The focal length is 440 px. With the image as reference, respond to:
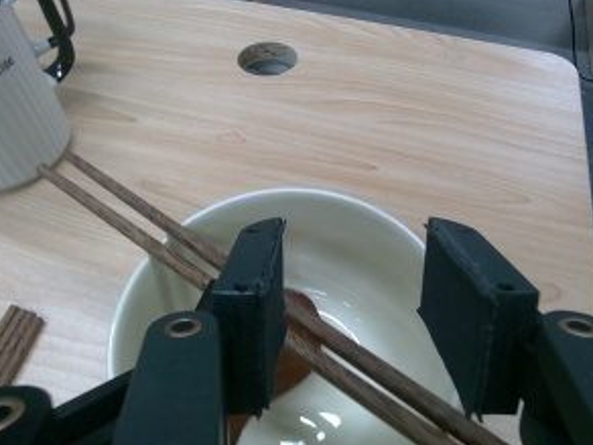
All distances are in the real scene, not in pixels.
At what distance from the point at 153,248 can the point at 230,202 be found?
0.036m

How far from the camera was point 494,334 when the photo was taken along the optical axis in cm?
7.1

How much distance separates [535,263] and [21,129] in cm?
30.5

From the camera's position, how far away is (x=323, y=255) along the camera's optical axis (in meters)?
0.203

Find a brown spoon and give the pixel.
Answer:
(281,374)

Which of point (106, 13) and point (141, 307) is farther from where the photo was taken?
point (106, 13)

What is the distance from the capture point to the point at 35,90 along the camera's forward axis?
0.265 metres

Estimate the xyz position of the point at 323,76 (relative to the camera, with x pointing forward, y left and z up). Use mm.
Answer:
(352, -22, 117)

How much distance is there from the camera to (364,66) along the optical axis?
0.360 m

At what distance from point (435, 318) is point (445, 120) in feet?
0.833

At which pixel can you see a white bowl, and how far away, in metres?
[336,196], 0.184 metres

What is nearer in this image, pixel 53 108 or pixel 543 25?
pixel 53 108

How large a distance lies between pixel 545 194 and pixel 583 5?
175.4 cm

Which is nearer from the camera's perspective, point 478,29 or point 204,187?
point 204,187

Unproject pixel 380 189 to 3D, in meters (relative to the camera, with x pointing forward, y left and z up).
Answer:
(0.278, -0.054, 0.021)

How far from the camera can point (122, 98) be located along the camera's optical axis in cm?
34.0

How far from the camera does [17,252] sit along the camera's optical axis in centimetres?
25.6

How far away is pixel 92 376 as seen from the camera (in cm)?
21.2

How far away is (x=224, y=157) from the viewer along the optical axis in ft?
0.980
